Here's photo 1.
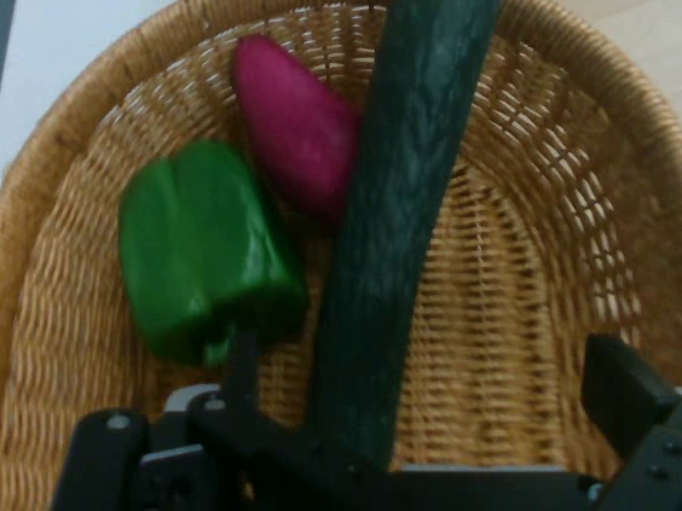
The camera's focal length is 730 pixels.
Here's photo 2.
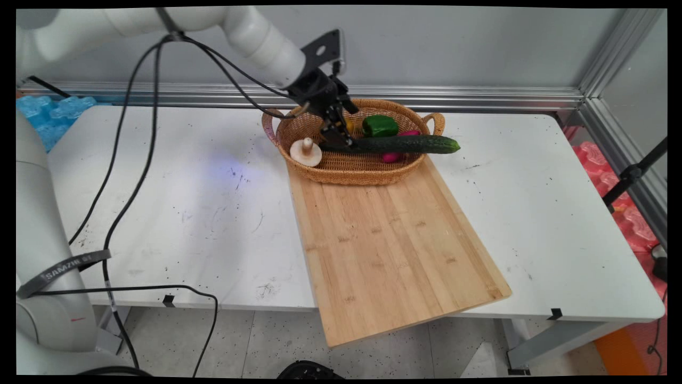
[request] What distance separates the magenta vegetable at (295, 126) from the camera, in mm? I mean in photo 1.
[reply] 288 mm.
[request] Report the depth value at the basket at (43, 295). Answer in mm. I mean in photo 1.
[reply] 291 mm.
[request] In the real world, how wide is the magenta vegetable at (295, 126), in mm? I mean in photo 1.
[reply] 42 mm.
